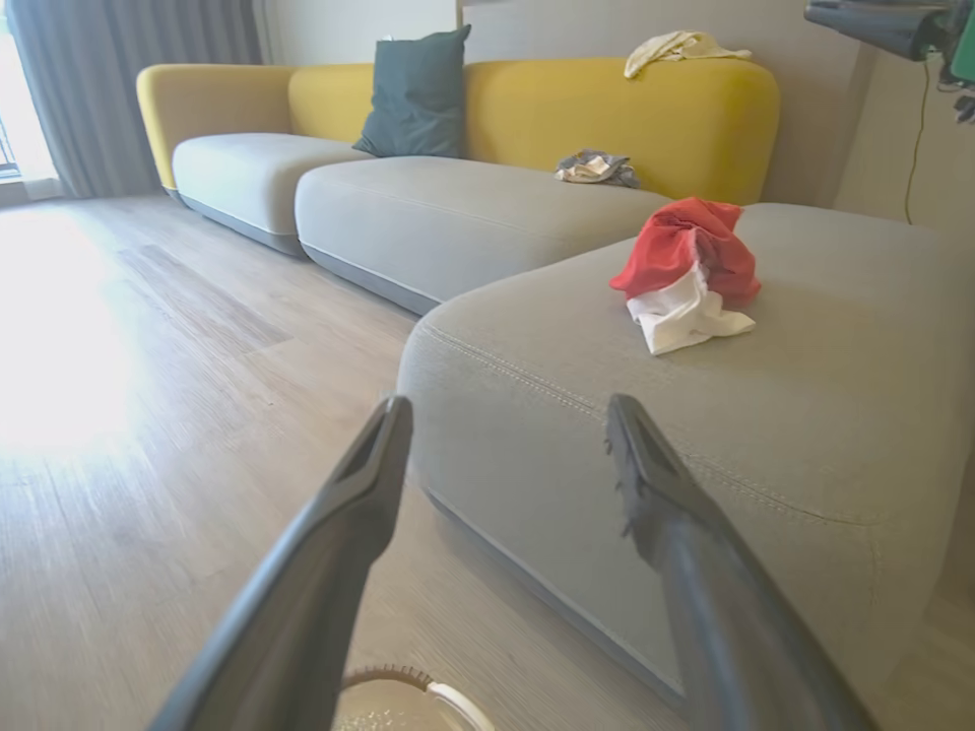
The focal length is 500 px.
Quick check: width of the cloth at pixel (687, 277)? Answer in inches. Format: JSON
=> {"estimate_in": 5.5}
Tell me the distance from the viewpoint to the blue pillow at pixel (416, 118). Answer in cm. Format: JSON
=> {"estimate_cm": 162.0}
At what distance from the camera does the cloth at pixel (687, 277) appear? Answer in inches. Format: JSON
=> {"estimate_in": 18.7}
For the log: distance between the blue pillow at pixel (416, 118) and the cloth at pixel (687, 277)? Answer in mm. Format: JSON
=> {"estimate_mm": 1428}
